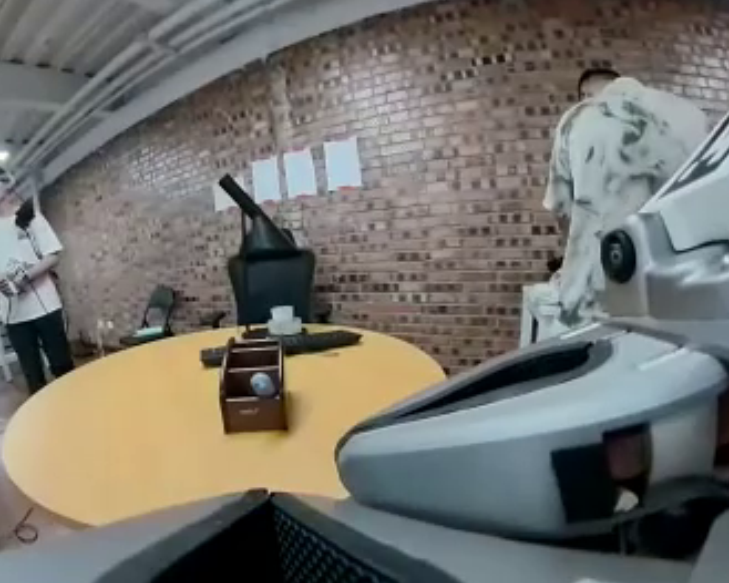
The actual distance between the surface at (355, 353) and the surface at (189, 355) is close to 0.48 meters.
Depth-wise, of the surface at (340, 311) and the surface at (355, 353), the nearer is the surface at (355, 353).
The distance from the camera to the surface at (377, 269) is 2.13 meters.
By my estimate, the surface at (189, 355) is 0.87 meters from the camera.
The range from the camera to the surface at (561, 236) is 1.78 meters.
The distance from the camera to the surface at (111, 107) is 2.47 meters.
